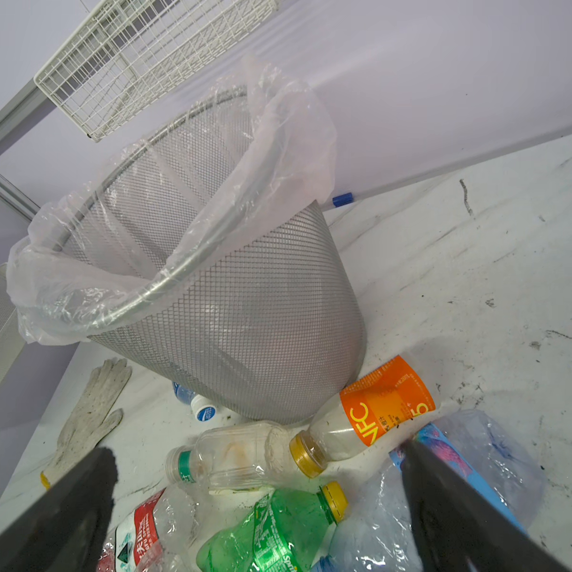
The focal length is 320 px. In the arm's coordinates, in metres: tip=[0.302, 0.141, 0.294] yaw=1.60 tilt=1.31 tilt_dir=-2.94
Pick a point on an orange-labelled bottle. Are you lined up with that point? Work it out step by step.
Orange-labelled bottle: pixel (381, 401)
Going straight down, the gripper lands at: (433, 563)
Gap right in the picture ≈ 0.006 m (measured in the arm's xy plane; from this camera angle, the point appears left of the landing spot)
Gap up in the picture ≈ 0.104 m
Picture right, in the arm's axes = (cos(yaw), sin(yaw)) = (cos(1.60), sin(1.60)) = (-0.029, 1.000)
Picture up, in the arm's axes = (-sin(yaw), cos(yaw)) = (-1.000, -0.029)
Move = gap right * picture right + gap up * picture up = 0.006 * (-0.029, 1.000) + 0.104 * (-1.000, -0.029) = (-0.104, 0.003) m
Goal = tip + move = (0.302, 0.141) + (-0.104, 0.003) = (0.198, 0.144) m
Distance to move = sqrt((-0.104)^2 + 0.003^2) = 0.104 m
Lined up (within 0.02 m)? 0.104 >= 0.02, so no
